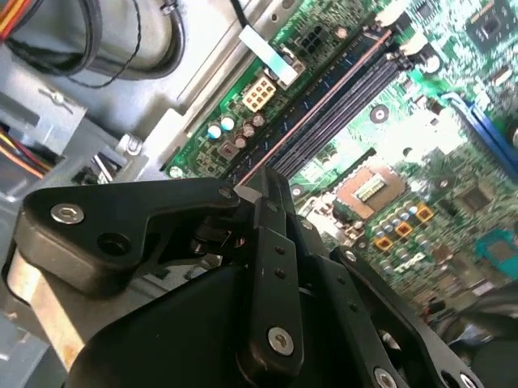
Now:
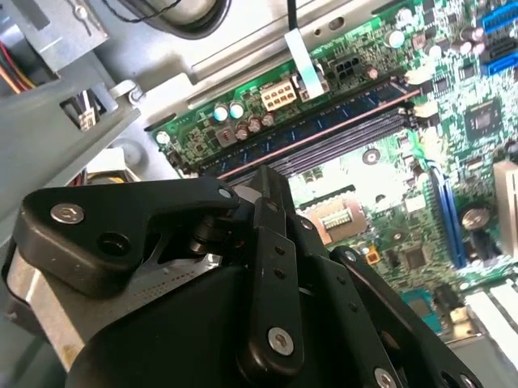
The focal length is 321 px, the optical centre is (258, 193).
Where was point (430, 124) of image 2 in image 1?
[424, 58]
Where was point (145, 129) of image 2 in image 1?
[160, 170]
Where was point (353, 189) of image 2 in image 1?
[374, 153]
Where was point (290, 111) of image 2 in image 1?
[279, 102]
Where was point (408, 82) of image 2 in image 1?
[380, 26]
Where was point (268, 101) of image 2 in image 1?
[251, 103]
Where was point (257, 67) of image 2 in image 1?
[233, 74]
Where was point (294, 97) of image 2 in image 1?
[273, 89]
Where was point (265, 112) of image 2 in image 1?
[253, 114]
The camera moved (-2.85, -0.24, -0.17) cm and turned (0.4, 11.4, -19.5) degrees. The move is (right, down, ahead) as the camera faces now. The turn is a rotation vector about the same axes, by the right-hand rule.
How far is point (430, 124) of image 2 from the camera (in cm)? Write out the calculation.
In image 1: (424, 58)
Lens distortion: small
Without the rotation = (424, 58) rotated by (-0.4, -11.4, 19.5) degrees = (381, 119)
Parallax in x = 381 − 430 = -49 px
Pixels from centre = 381 − 258 = 123 px
Depth = (focal length × move right − pixels from centre × move ahead) ÷ parallax = (321 × (-2.85) − 123 × (-0.17)) ÷ (-49) = (-914.85 − (-20.91)) ÷ (-49) = -893.94 ÷ (-49) = 18.2 cm
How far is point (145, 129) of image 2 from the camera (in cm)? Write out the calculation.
In image 1: (160, 170)
Lens distortion: small
Without the rotation = (160, 170) rotated by (-0.4, -11.4, 19.5) degrees = (101, 125)
Parallax in x = 101 − 145 = -44 px
Pixels from centre = 101 − 258 = -157 px
Depth = (focal length × move right − pixels from centre × move ahead) ÷ parallax = (321 × (-2.85) − (-157) × (-0.17)) ÷ (-44) = (-914.85 − 26.69) ÷ (-44) = -941.54 ÷ (-44) = 21.4 cm
